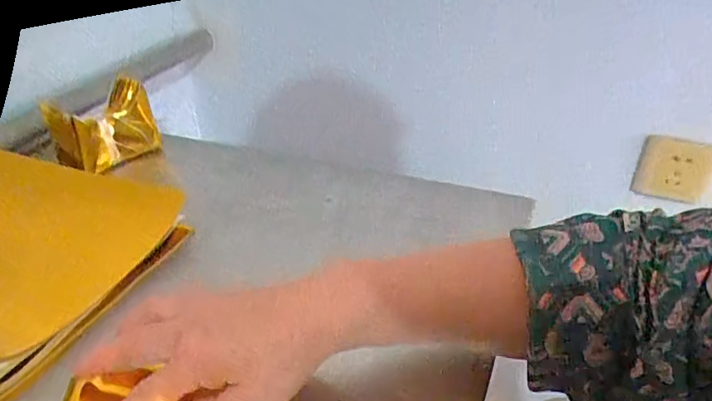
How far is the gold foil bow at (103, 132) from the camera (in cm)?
61.6
